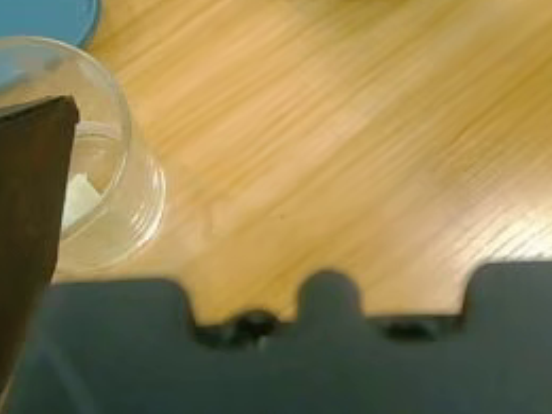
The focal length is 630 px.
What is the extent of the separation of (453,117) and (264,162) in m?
0.09

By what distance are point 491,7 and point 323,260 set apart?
15.3 centimetres

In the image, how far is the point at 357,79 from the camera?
11.62 inches

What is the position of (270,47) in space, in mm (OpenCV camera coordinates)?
(-3, -77, 298)

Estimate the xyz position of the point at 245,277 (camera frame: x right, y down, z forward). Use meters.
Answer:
(-0.013, 0.030, 0.277)

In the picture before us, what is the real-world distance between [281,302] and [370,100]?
0.334 feet

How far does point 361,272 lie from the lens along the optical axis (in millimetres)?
277

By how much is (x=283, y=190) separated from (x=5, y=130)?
19.1cm

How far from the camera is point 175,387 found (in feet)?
0.17

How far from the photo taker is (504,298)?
0.180ft

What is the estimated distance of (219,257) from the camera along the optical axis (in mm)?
278

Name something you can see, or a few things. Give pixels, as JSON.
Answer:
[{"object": "tumbler", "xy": [117, 183]}]

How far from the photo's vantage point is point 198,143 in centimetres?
28.9

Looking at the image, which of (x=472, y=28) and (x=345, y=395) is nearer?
(x=345, y=395)

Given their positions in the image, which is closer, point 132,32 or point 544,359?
point 544,359

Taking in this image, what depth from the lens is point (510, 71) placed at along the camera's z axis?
11.66 inches

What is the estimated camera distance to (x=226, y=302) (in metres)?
0.28
